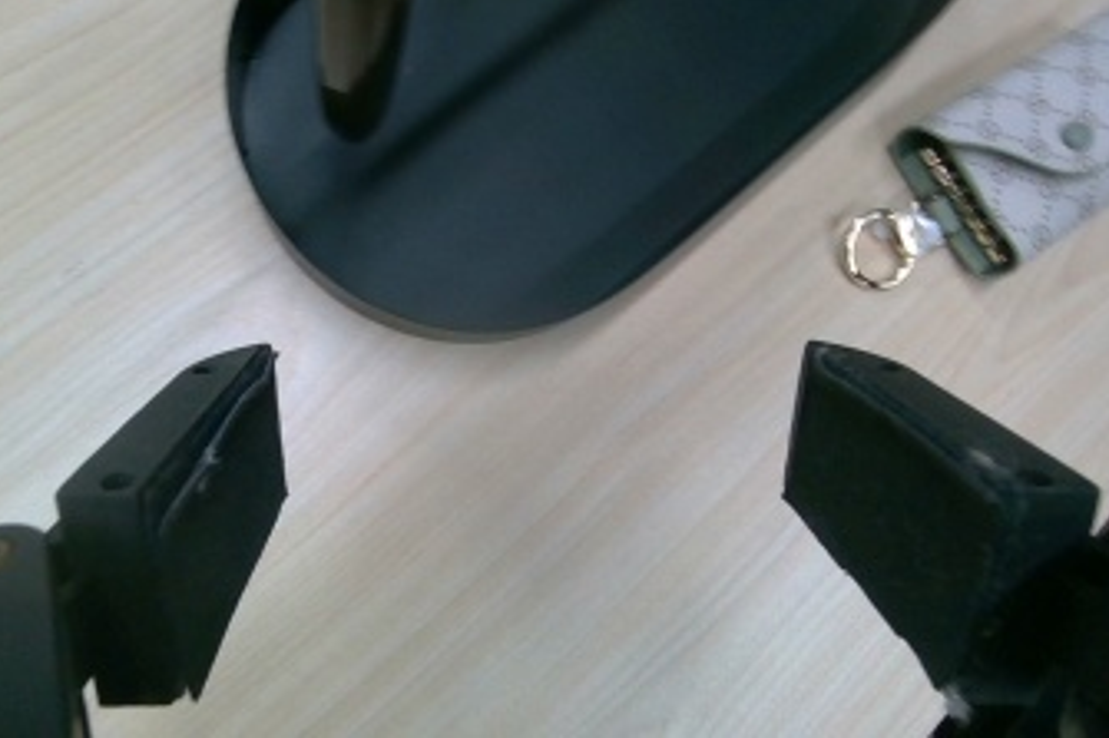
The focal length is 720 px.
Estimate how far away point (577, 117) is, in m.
0.25
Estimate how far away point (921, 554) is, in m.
0.07
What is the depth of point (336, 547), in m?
0.22
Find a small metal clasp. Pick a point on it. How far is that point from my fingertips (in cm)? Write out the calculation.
Where the fingertips would meet: at (528, 388), depth ≈ 11.4 cm
Small metal clasp: at (898, 220), depth ≈ 25.8 cm
Forward = object depth − fingertip depth = 25.8 − 11.4 = 14.4 cm
Right of the fingertips ≈ 14.6 cm
Down from the fingertips ≈ -5.1 cm
Straight-line distance = √(forward² + right² + down²) = √(14.4² + 14.6² + (-5.1)²) = 21.1 cm
